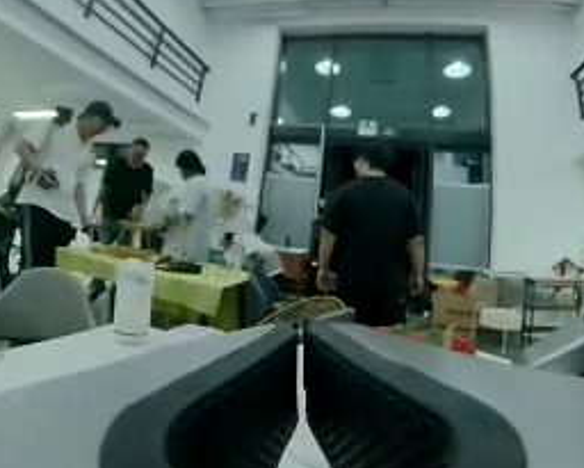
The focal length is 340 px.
Of pixel (x=537, y=295) and pixel (x=302, y=249), the one nearer the lens is pixel (x=537, y=295).
Pixel (x=313, y=19) sits 5.19 metres from the camera.
Of the two, pixel (x=500, y=339) and pixel (x=71, y=3), the farther is pixel (x=500, y=339).
Comparing how far pixel (x=302, y=124) and pixel (x=441, y=302) are from the camera, the farther is pixel (x=302, y=124).
